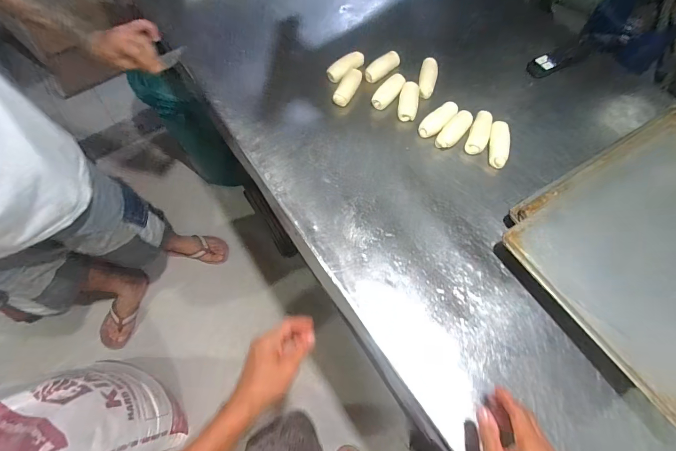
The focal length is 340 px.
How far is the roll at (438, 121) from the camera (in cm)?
70.4
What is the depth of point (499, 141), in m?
0.67
